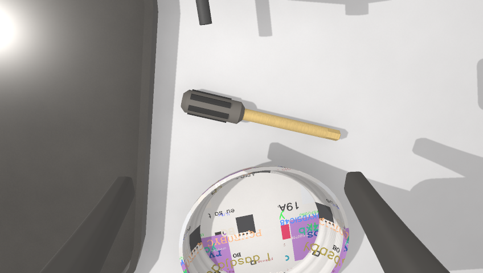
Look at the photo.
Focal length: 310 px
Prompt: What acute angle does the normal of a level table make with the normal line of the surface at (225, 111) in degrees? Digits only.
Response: 8

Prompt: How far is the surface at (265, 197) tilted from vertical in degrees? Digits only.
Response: 90

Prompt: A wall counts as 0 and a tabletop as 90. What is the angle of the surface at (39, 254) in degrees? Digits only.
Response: 90

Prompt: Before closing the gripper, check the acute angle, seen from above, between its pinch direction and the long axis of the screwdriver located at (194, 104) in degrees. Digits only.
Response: 15

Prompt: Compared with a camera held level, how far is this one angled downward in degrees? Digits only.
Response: 74

